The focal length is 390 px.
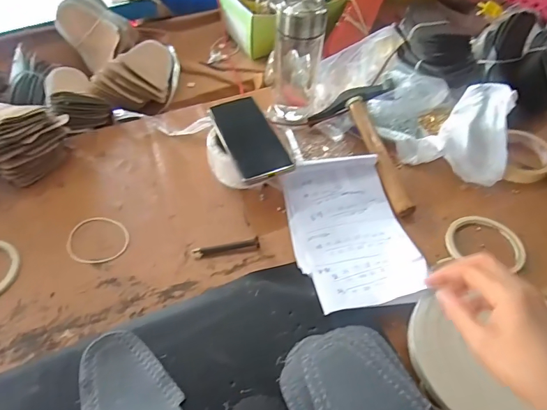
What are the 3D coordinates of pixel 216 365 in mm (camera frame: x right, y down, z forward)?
(-58, 163, 400)

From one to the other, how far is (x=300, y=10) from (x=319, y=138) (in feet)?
0.630

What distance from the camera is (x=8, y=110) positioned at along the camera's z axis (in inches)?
24.05

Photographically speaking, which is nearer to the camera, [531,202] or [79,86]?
[531,202]

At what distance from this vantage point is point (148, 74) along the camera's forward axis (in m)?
0.712

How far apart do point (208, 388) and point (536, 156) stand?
0.558m

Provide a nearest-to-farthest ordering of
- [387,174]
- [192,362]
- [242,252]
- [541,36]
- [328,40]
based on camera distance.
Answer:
[192,362]
[242,252]
[387,174]
[541,36]
[328,40]

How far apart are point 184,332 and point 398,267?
253 millimetres

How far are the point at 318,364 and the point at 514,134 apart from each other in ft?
1.629

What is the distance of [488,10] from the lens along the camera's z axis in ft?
2.263

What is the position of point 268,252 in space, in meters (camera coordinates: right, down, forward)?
(-0.006, 0.061, 0.506)

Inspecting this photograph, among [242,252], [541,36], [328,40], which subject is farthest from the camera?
[328,40]

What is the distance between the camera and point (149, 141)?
642 mm

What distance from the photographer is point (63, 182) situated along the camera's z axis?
58.4 centimetres

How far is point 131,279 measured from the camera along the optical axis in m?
0.486

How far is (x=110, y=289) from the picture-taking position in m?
0.479

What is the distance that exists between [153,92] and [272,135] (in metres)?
0.293

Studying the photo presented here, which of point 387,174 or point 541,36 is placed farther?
point 541,36

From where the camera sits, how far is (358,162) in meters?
0.552

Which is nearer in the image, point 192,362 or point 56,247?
point 192,362

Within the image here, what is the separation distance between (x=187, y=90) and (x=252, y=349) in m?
0.538

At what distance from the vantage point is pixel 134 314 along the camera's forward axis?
458 mm

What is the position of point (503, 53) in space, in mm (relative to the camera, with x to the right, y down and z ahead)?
(364, -240, 622)
